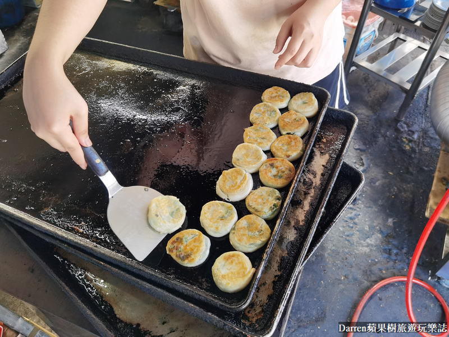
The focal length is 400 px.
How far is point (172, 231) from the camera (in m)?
0.651
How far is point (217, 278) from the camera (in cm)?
58.9
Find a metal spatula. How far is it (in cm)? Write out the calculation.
Position in the image: (127, 209)
Opposite edges: (91, 147), (150, 251)
Apparent size = √((150 - 91)² + (251 - 147)²) = 120 px
Actual size ≈ 20.0 cm
Depth = focal length × actual size / apparent size = 400 × 20.0 / 120 = 66.7 cm
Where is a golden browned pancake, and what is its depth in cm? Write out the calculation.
Position in the image: (189, 247)
Opposite edges: (165, 248), (210, 246)
Apparent size = √((210 - 165)² + (248 - 246)²) = 45 px
Actual size ≈ 6.9 cm
Depth = focal length × actual size / apparent size = 400 × 6.9 / 45 = 61.3 cm
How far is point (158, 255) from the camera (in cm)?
62.7
